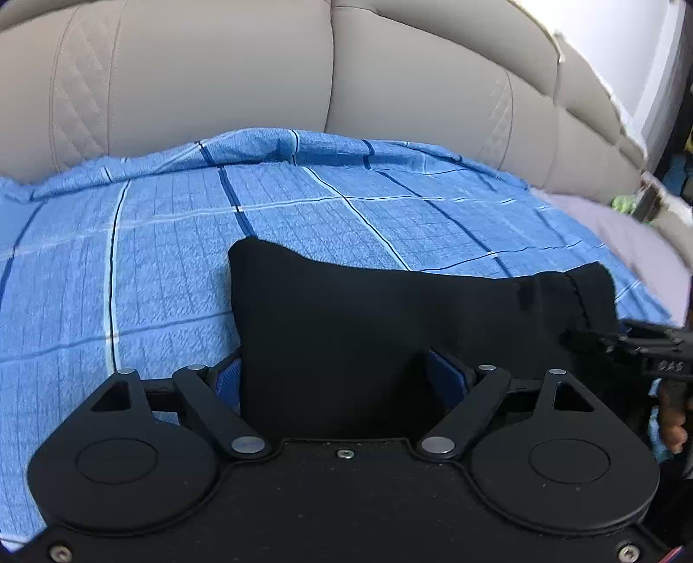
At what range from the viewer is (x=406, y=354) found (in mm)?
147

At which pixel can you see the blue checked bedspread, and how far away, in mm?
(130,260), 186 mm

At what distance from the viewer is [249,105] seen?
352 millimetres

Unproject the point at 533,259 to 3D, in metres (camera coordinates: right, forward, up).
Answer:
(0.204, 0.309, 0.013)

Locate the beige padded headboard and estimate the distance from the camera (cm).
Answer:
(260, 78), 34.5 cm

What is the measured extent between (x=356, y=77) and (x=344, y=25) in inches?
3.68

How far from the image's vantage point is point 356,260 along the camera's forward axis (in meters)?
0.236

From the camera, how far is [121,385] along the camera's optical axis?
77 mm

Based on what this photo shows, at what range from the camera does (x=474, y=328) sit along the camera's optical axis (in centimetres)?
17.2

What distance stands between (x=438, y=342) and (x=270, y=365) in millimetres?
84

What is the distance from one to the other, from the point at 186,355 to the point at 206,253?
3.23 inches

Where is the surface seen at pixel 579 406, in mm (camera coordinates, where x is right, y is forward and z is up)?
(65, 67, -38)

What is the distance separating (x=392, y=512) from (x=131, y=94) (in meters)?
0.417

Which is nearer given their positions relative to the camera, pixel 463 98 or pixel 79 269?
pixel 79 269

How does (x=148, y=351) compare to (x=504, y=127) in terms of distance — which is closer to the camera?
(x=148, y=351)

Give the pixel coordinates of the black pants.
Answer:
(390, 329)

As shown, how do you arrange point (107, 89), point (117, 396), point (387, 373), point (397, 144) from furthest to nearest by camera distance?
1. point (397, 144)
2. point (107, 89)
3. point (387, 373)
4. point (117, 396)

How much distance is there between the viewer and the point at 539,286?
0.211m

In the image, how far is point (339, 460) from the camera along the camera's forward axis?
0.056 m

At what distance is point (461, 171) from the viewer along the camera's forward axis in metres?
0.494
